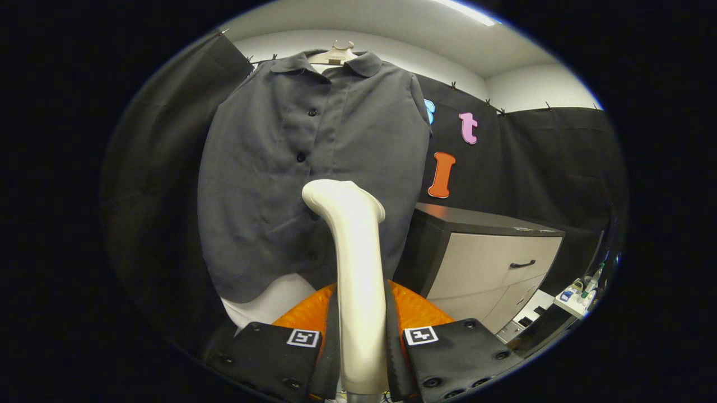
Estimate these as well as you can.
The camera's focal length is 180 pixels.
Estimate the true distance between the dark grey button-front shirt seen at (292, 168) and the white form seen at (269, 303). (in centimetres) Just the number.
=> 27.7
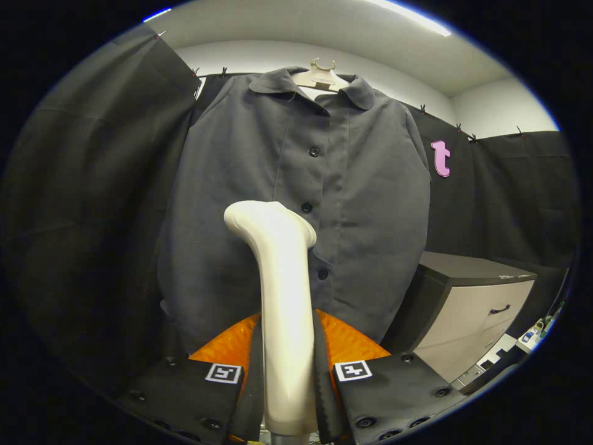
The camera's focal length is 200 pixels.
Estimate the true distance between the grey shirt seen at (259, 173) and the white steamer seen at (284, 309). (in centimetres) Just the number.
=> 22.8
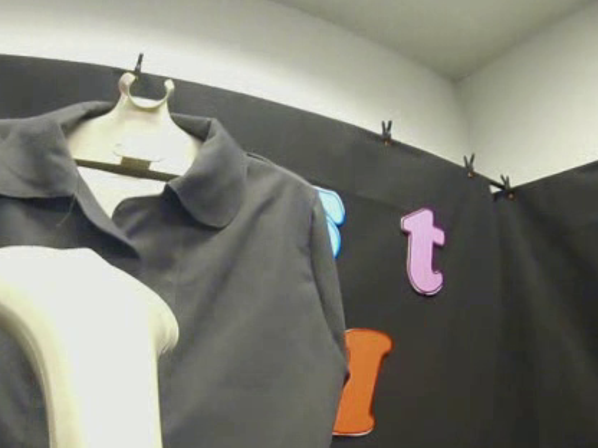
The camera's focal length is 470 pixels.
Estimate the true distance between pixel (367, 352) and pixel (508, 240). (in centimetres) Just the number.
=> 80.2
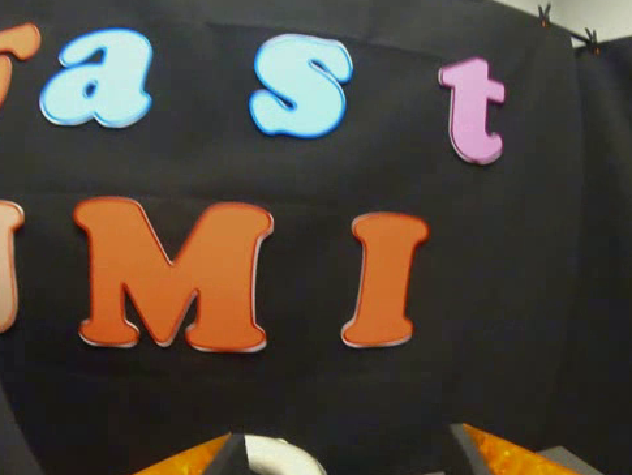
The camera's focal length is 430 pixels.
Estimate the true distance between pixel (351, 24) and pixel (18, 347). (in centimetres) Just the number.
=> 104.9
